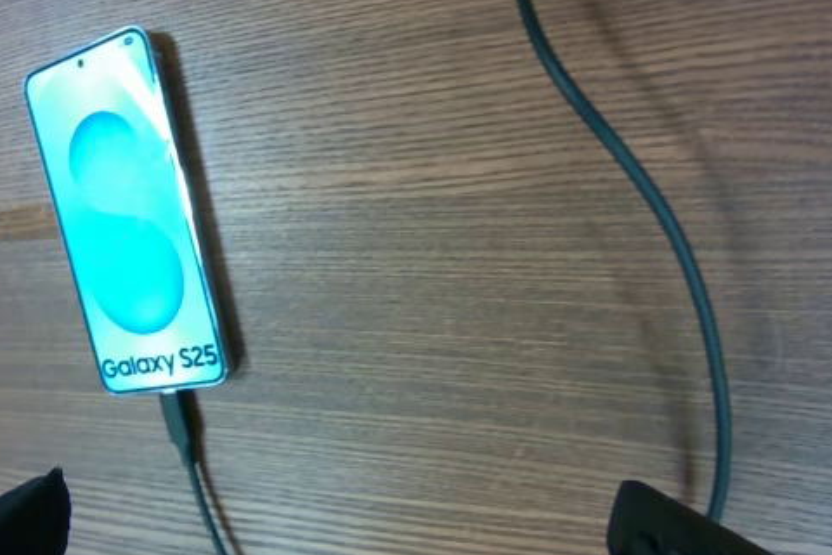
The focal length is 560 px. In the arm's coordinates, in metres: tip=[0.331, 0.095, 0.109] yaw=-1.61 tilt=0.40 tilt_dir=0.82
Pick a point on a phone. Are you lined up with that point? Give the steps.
Phone: at (96, 94)
Going straight down, the gripper lands at: (442, 342)
Error right in the image ≈ -0.143 m
Error up in the image ≈ 0.094 m
Image right, in the arm's axes = (cos(yaw), sin(yaw)) = (cos(-1.61), sin(-1.61)) = (-0.039, -0.999)
Image up, in the arm's axes = (-sin(yaw), cos(yaw)) = (0.999, -0.039)
Move = error right * image right + error up * image up = -0.143 * (-0.039, -0.999) + 0.094 * (0.999, -0.039) = (0.099, 0.139) m
Goal = tip + move = (0.331, 0.095) + (0.099, 0.139) = (0.430, 0.234) m
Distance to move = sqrt(0.099^2 + 0.139^2) = 0.171 m
Lined up (within 0.02 m)? 0.171 >= 0.02, so no
